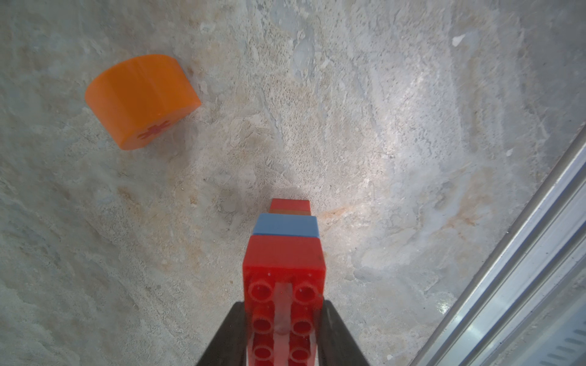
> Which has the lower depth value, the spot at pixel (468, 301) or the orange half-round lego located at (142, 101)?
The orange half-round lego located at (142, 101).
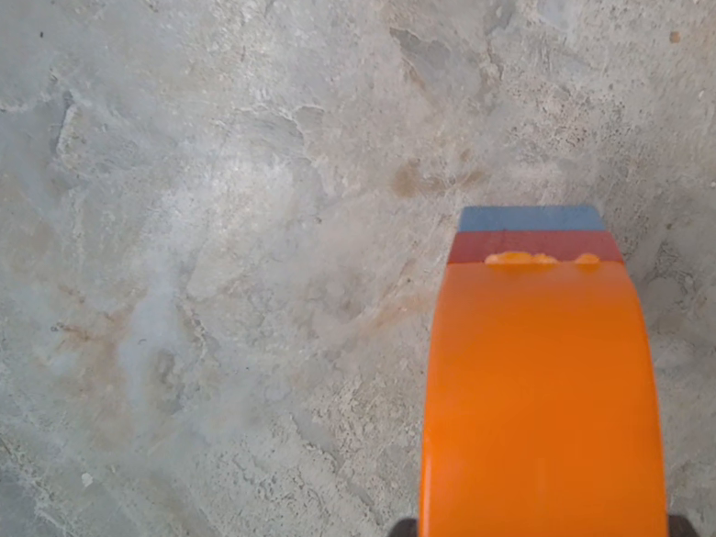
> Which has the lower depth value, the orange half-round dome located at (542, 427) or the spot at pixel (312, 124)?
The orange half-round dome located at (542, 427).
